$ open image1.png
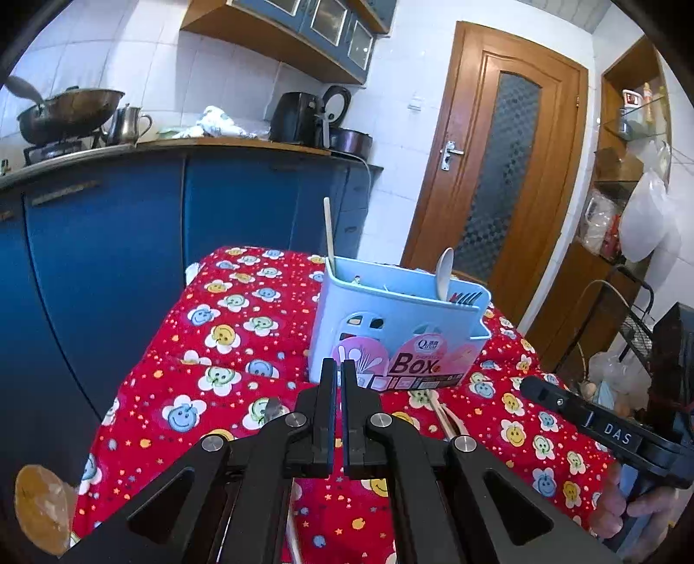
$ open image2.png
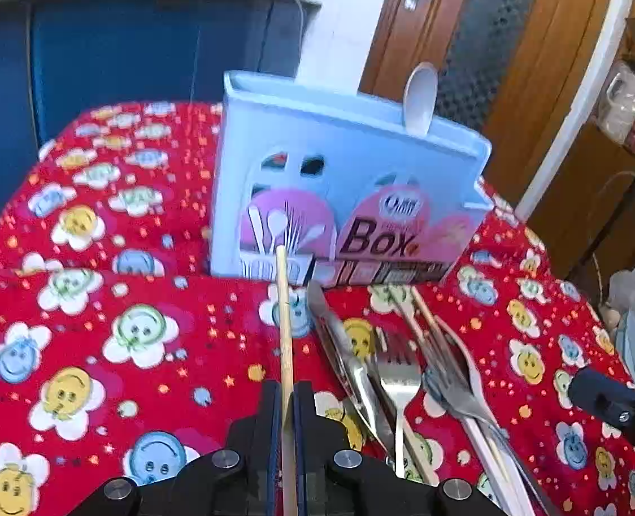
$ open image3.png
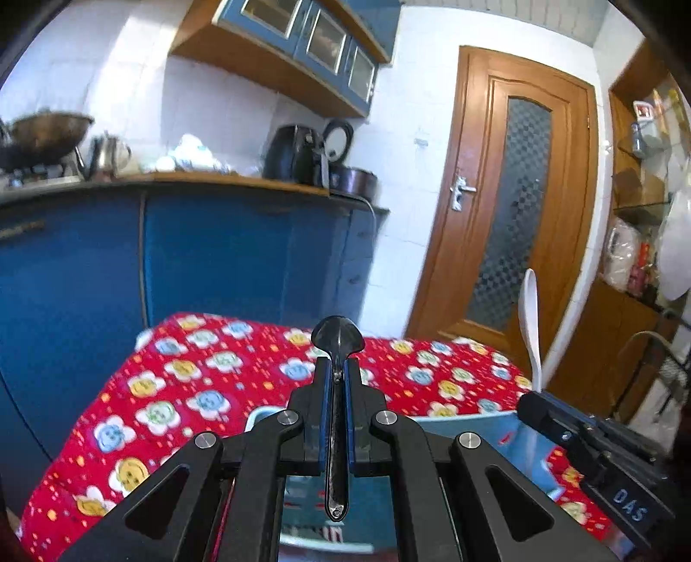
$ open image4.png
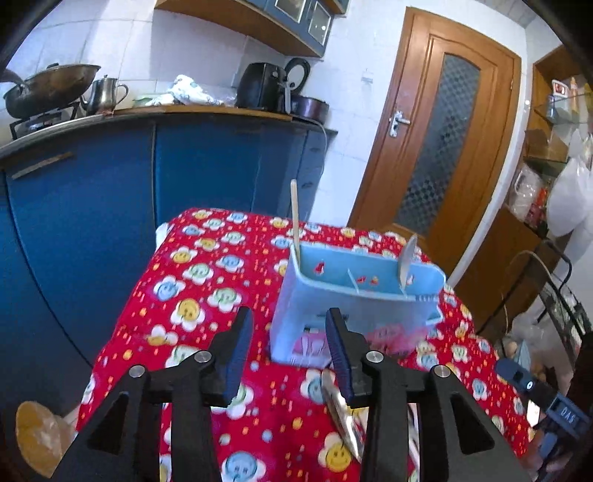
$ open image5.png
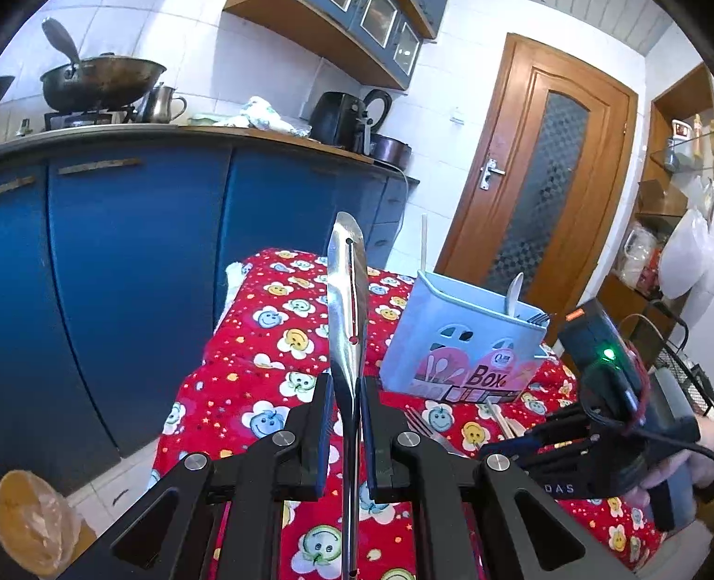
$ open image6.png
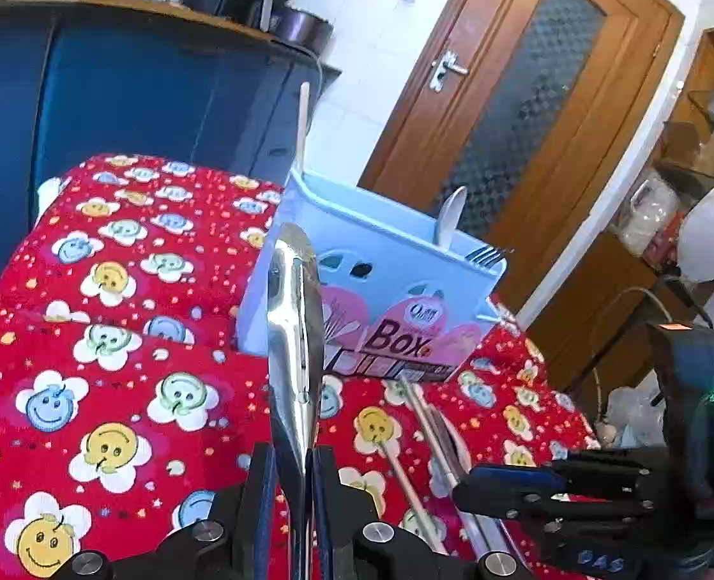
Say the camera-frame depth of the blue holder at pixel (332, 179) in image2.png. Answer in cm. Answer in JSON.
{"result_cm": 17.8}
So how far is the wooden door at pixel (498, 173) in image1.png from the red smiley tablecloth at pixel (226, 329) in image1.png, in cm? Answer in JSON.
{"result_cm": 151.5}
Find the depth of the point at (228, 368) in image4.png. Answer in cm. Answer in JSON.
{"result_cm": 7.9}
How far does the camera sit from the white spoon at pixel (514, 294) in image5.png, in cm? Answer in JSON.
{"result_cm": 29.7}
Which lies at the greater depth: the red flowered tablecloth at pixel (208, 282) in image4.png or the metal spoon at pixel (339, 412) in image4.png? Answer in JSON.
{"result": "red flowered tablecloth"}
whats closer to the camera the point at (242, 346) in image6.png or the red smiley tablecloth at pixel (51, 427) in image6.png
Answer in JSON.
{"result": "red smiley tablecloth at pixel (51, 427) in image6.png"}
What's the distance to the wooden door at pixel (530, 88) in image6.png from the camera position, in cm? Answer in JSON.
{"result_cm": 128.4}
